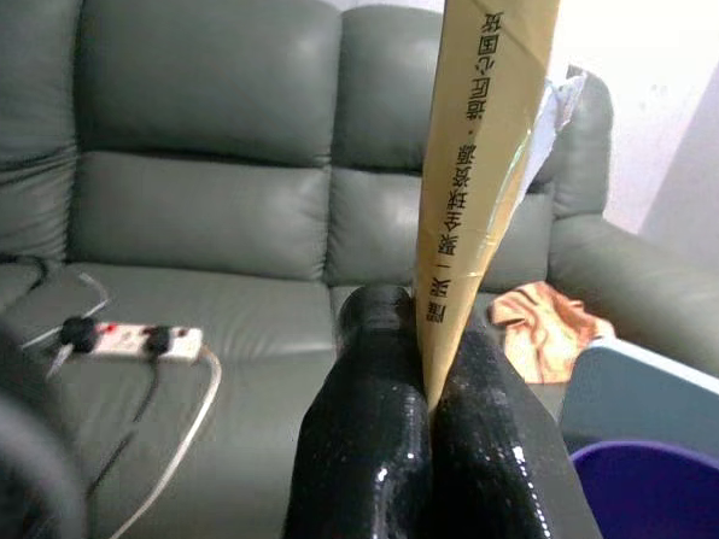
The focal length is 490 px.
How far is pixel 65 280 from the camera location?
856 millimetres

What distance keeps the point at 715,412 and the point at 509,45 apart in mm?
589

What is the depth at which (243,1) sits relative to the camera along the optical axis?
94.0 cm

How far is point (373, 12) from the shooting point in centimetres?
100.4

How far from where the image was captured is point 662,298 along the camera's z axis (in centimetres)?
87.6

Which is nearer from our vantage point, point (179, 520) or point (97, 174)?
point (179, 520)

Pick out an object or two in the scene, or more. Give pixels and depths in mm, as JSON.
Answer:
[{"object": "flat paper package", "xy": [483, 159], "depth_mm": 58}]

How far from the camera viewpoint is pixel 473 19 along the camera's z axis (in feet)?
0.183

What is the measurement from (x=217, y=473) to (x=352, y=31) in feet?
2.764

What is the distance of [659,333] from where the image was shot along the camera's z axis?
0.845 meters

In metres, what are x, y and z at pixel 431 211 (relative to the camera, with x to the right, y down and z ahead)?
(0.009, -0.007, 0.062)

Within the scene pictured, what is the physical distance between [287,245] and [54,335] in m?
0.426

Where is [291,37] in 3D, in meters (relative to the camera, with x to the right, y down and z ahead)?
(-0.132, -0.450, 0.941)

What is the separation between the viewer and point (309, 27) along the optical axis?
37.74 inches

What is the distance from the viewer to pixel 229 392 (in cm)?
67.7

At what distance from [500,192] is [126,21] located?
105.5cm

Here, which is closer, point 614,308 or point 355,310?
point 355,310

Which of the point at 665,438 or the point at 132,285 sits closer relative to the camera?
the point at 665,438
